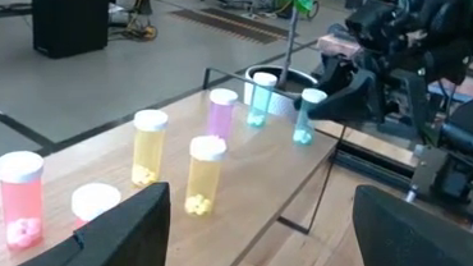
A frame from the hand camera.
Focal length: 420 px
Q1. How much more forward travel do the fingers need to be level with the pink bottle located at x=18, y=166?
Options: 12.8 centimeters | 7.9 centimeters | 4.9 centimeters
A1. 12.8 centimeters

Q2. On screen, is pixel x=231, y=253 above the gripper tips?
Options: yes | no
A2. no

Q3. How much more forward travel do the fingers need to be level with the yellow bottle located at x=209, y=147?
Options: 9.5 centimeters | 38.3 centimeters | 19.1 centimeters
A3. 19.1 centimeters

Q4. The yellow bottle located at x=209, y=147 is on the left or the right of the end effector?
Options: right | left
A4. left

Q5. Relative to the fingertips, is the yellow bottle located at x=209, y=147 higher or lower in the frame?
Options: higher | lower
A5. higher

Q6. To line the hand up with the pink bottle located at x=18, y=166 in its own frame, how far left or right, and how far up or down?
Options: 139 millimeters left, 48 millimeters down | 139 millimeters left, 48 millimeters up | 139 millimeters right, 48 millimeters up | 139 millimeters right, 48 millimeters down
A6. 139 millimeters left, 48 millimeters down

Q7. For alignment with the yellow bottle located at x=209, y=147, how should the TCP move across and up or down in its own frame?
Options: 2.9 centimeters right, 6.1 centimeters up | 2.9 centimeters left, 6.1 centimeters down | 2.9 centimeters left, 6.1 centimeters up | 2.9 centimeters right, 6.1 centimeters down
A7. 2.9 centimeters left, 6.1 centimeters down

